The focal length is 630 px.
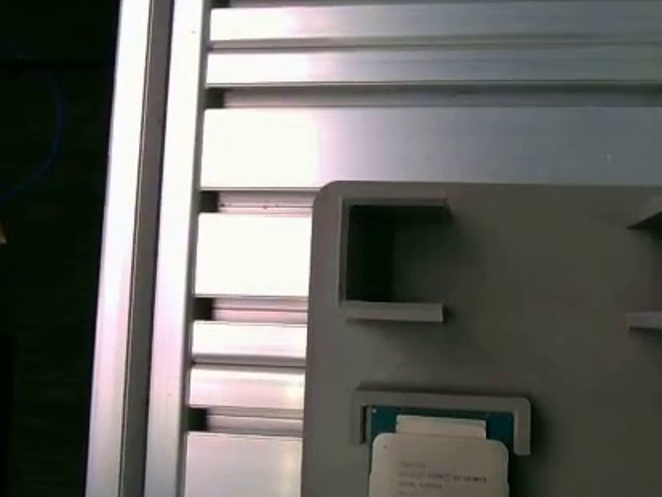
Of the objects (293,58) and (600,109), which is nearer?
(600,109)

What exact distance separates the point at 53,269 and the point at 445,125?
1.05 metres

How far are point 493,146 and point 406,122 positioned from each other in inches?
1.26

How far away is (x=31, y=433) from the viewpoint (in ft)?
3.63

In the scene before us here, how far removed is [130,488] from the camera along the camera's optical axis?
9.27 inches

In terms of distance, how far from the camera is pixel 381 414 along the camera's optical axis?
203 mm

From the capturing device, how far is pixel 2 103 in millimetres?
1181

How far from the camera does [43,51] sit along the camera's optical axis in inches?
46.76

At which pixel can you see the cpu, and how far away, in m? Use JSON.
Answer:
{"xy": [430, 496], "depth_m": 0.195}

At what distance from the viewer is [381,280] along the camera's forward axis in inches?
8.51

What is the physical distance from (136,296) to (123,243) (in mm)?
20

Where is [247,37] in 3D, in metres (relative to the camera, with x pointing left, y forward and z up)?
(0.032, 0.242, 0.080)

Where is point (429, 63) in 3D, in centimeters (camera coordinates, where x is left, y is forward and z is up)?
(-3.6, 22.7, 6.8)

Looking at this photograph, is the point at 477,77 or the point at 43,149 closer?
the point at 477,77

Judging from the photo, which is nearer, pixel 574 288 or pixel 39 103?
pixel 574 288

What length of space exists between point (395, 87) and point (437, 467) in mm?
132

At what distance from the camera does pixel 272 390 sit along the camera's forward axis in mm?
229

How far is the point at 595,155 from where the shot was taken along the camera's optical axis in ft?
0.69
